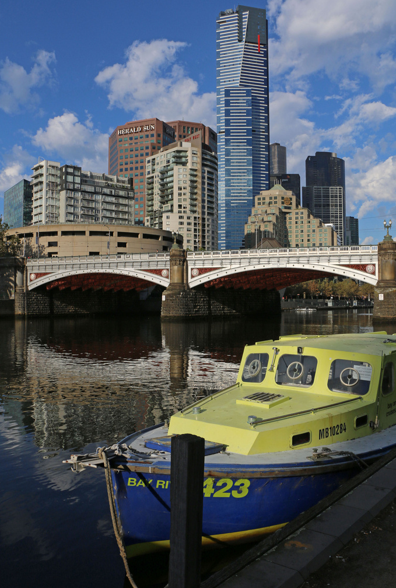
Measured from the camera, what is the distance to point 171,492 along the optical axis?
470cm

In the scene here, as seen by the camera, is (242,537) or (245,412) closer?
(242,537)

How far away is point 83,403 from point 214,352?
50.9 ft

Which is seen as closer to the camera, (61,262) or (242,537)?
(242,537)

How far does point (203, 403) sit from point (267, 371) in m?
1.56

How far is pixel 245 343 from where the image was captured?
117 feet

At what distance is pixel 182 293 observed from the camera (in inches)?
2367

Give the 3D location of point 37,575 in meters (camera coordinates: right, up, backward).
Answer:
(-2.31, -4.05, -6.64)

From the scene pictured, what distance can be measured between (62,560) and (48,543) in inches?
22.2

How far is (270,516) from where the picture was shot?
687cm

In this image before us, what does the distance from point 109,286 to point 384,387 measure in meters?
68.2

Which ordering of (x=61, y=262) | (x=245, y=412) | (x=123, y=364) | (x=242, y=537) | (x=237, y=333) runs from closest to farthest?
(x=242, y=537) < (x=245, y=412) < (x=123, y=364) < (x=237, y=333) < (x=61, y=262)

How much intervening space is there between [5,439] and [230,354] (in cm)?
1900

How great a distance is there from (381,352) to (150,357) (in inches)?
818

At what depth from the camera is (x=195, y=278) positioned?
60.5 m

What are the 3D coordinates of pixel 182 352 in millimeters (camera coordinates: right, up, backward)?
(-1050, -3930, -30968)

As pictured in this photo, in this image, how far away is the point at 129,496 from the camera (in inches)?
261

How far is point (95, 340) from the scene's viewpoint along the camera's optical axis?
39.1m

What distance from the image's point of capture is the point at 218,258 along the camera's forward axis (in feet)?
191

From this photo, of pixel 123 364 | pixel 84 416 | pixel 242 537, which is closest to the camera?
pixel 242 537

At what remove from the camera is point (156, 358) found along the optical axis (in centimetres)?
2833

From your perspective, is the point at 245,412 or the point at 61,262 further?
the point at 61,262

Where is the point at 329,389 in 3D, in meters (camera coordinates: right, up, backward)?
(2.60, -1.88, -9.08)
